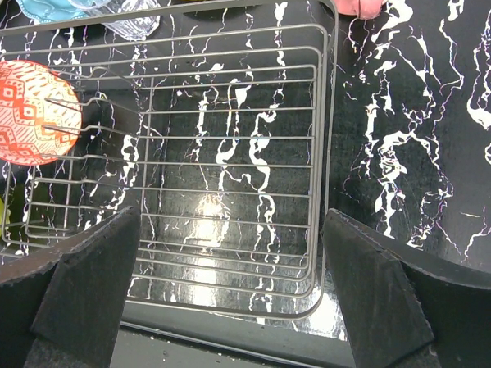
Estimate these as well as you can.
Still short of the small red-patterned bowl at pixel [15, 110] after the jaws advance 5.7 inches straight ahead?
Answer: Yes
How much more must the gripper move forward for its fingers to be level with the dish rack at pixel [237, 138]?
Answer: 0.191 meters
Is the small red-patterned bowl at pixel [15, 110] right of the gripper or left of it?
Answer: Left
